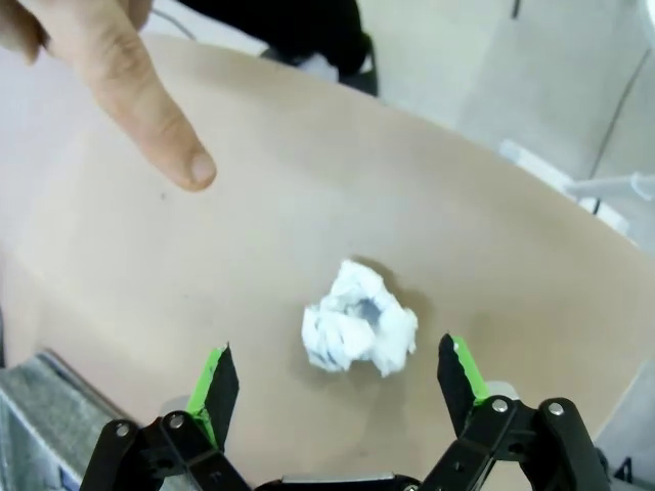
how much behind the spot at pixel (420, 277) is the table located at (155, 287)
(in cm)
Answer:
4.0 centimeters farther.
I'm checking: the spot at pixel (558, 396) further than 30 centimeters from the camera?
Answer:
no
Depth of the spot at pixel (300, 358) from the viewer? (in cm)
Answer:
20.2 centimeters from the camera.
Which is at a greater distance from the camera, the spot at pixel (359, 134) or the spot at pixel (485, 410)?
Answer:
The farther one is the spot at pixel (359, 134).
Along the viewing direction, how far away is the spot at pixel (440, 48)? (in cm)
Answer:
Roughly 93.7 centimeters.
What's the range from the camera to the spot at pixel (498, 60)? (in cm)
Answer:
Its depth is about 90.2 centimeters.
